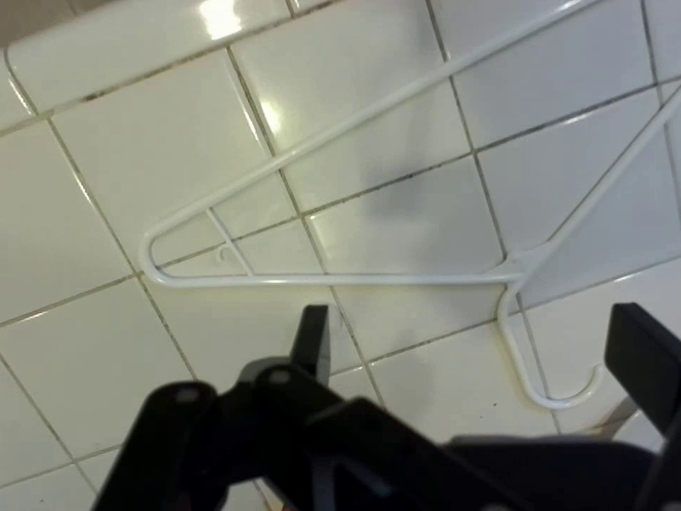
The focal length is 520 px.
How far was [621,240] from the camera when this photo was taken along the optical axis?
1.046ft

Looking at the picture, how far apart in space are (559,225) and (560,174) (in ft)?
0.107

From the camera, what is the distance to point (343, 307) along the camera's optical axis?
343 mm

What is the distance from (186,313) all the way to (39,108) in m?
0.145

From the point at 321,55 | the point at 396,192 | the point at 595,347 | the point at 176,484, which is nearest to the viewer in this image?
the point at 176,484

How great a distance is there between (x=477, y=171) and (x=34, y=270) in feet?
0.927

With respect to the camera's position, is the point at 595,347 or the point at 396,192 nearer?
the point at 396,192

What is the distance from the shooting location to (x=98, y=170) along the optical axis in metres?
0.317

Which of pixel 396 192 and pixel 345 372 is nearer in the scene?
pixel 396 192

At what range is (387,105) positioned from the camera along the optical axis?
0.295 m

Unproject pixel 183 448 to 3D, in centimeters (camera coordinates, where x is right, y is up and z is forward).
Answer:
(-2.7, -3.4, 9.3)

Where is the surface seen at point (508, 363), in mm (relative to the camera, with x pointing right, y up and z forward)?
(116, -74, 350)

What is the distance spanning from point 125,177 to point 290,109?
0.107 metres

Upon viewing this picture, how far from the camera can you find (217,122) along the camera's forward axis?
304 mm

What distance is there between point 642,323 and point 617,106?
20.3 centimetres

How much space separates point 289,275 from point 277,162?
0.239 feet

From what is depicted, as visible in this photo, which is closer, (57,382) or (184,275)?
(184,275)

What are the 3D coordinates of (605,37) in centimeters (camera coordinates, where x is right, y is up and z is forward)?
(14.6, 12.0, 27.8)

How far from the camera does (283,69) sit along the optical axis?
0.959 ft

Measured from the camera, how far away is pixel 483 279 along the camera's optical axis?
329mm

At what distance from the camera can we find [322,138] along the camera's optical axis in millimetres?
301

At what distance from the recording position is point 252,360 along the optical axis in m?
0.354

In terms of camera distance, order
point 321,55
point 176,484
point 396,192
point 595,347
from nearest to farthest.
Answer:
1. point 176,484
2. point 321,55
3. point 396,192
4. point 595,347
